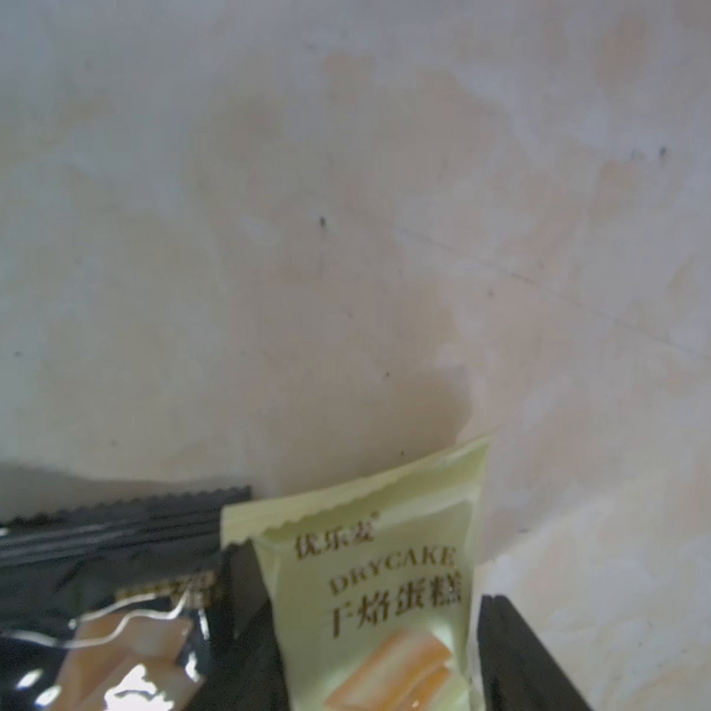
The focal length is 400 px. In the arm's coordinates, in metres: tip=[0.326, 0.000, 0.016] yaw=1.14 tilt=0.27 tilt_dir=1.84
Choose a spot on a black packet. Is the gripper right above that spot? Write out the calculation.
Black packet: pixel (75, 554)
Where the gripper would land: (392, 597)
Gap right in the picture ~ -0.062 m
Gap up in the picture ~ 0.023 m
Picture right, in the arm's axes = (cos(yaw), sin(yaw)) = (cos(1.14), sin(1.14)) = (0.418, 0.909)
Picture up, in the arm's axes = (-sin(yaw), cos(yaw)) = (-0.909, 0.418)
Move = gap right * picture right + gap up * picture up = -0.062 * (0.418, 0.909) + 0.023 * (-0.909, 0.418) = (-0.047, -0.047) m
New position = tip + move = (0.326, 0.000) + (-0.047, -0.047) = (0.279, -0.047) m
Distance to move = sqrt((-0.047)**2 + (-0.047)**2) = 0.066 m
Lined up (within 0.02 m)? 0.066 >= 0.02, so no
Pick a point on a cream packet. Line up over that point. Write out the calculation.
Cream packet: pixel (358, 529)
Where the gripper would land: (392, 597)
Gap right in the picture ~ -0.009 m
Gap up in the picture ~ 0.027 m
Picture right, in the arm's axes = (cos(yaw), sin(yaw)) = (cos(1.14), sin(1.14)) = (0.418, 0.909)
Picture up, in the arm's axes = (-sin(yaw), cos(yaw)) = (-0.909, 0.418)
Move = gap right * picture right + gap up * picture up = -0.009 * (0.418, 0.909) + 0.027 * (-0.909, 0.418) = (-0.028, 0.003) m
New position = tip + move = (0.326, 0.000) + (-0.028, 0.003) = (0.298, 0.003) m
Distance to move = sqrt((-0.028)**2 + 0.003**2) = 0.028 m
Already lined up (within 0.02 m)? 0.028 >= 0.02, so no
